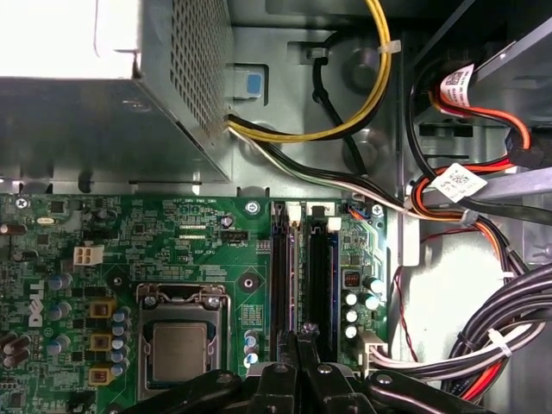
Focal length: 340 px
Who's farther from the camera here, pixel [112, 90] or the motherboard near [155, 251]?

motherboard near [155, 251]

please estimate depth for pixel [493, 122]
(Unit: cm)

20.0

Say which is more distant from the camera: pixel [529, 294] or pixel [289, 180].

pixel [289, 180]

